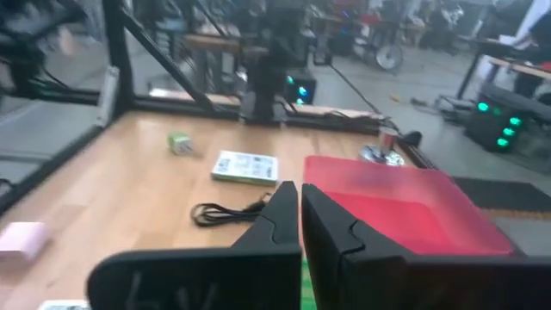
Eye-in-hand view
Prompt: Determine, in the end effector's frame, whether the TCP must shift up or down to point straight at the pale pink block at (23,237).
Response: Down.

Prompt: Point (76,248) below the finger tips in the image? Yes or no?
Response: Yes.

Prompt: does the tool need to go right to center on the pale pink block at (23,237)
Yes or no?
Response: No.

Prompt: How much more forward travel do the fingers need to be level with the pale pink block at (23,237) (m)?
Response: ~0.166 meters.

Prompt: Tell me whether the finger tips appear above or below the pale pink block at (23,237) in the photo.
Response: Above.

